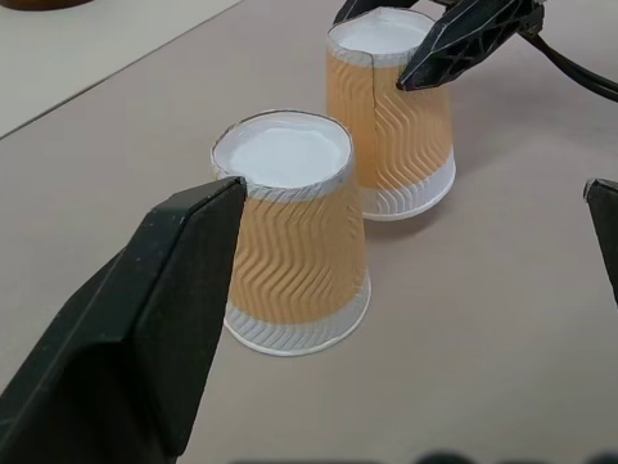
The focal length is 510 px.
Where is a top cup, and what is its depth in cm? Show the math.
Location: (400, 129)
Edge pixels: (368, 13), (412, 215)
Size in the image = √((412 − 368)² + (215 − 13)²) = 207 px
Real size ≈ 10.2 cm
Distance = focal length × real size ÷ size in the image = 510 × 10.2 ÷ 207 = 25.1 cm
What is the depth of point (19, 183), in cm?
29.8
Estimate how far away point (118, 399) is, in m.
0.061
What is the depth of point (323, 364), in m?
0.215
